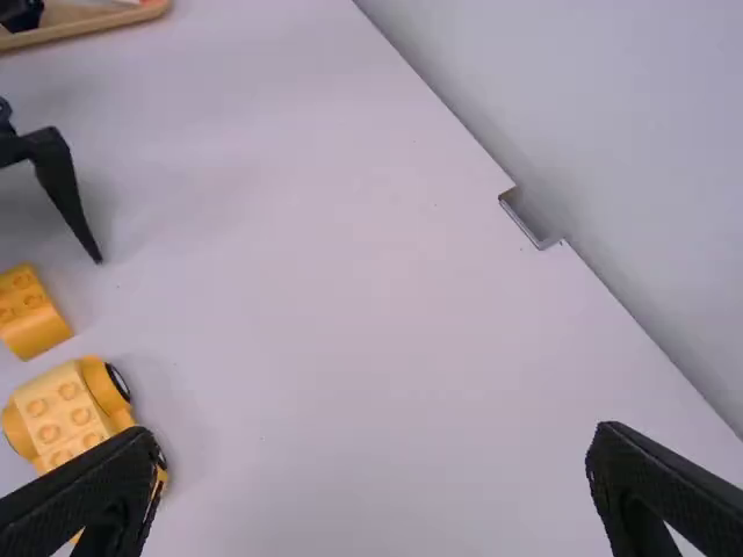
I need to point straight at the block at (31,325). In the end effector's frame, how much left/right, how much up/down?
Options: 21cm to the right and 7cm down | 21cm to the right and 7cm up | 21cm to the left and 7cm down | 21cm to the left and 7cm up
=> 21cm to the left and 7cm down
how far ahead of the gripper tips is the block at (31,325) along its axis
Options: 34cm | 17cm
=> 17cm
